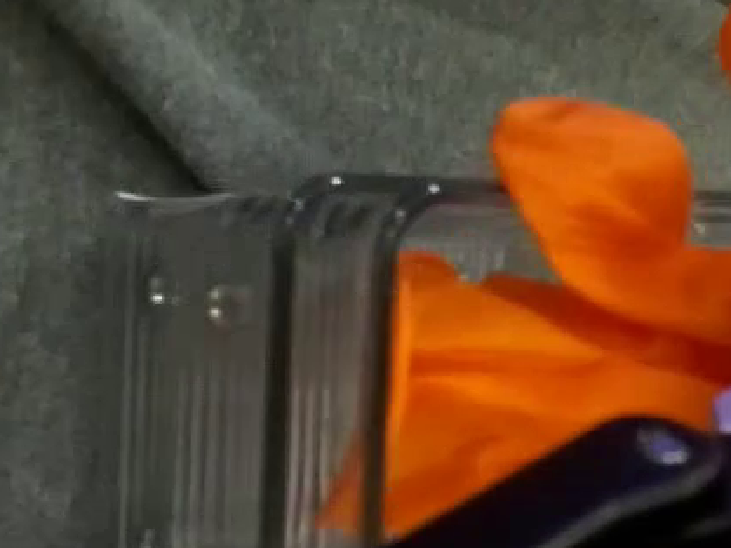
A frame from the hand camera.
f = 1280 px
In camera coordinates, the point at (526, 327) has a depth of 17 centimetres.
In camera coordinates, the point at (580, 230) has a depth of 18 centimetres.
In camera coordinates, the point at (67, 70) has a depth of 24 centimetres.
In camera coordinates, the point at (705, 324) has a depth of 17 centimetres.
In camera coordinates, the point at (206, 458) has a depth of 22 centimetres.
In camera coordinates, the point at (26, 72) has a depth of 23 centimetres.
